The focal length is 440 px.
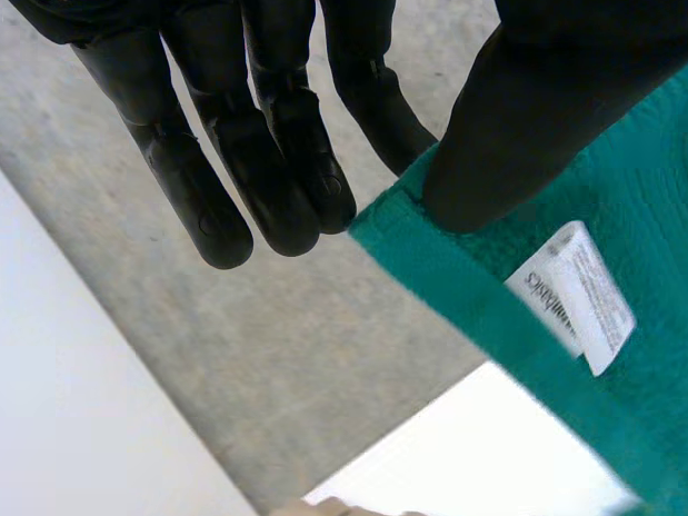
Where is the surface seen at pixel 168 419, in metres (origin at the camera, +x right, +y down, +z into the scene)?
(-0.256, 0.236, 0.628)

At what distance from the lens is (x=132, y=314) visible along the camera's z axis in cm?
67.1

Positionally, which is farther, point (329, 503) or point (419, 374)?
point (419, 374)

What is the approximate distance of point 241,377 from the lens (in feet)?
2.25

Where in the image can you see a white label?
(585,296)

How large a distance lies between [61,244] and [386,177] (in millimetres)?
507

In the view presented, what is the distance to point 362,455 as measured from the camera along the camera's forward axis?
2.280 feet

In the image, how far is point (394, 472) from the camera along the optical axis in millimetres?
612

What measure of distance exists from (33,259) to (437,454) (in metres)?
0.61

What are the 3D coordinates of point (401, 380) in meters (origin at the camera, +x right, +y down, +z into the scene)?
(0.093, 0.199, 0.704)

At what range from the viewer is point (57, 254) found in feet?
2.12

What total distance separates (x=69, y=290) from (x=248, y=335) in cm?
26.3

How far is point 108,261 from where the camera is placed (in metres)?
0.67

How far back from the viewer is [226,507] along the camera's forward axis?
0.61 meters

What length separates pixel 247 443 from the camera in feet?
2.26

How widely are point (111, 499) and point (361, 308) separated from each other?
0.41 metres
